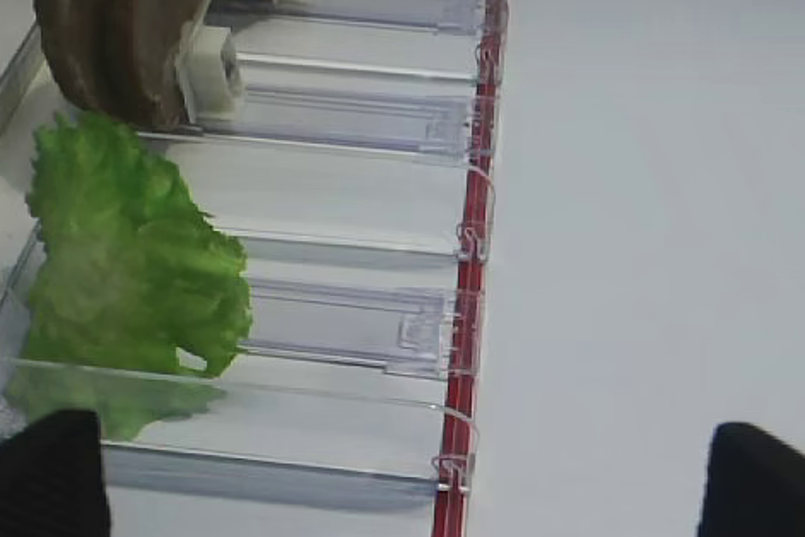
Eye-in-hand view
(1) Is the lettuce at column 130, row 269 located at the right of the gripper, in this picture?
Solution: No
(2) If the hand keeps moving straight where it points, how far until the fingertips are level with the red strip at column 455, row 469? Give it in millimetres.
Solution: It's 153 mm.
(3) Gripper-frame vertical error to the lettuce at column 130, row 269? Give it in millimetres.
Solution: The up/down offset of the lettuce at column 130, row 269 from the tool axis, in the end effector's frame, is 29 mm down.
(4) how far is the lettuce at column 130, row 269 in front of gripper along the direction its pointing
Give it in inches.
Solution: Approx. 6.2 in.
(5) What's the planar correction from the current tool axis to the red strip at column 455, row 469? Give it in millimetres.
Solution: It's 16 mm to the right and 105 mm down in the gripper's frame.
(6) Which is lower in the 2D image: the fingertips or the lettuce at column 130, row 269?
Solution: The fingertips are lower in the 2D image.
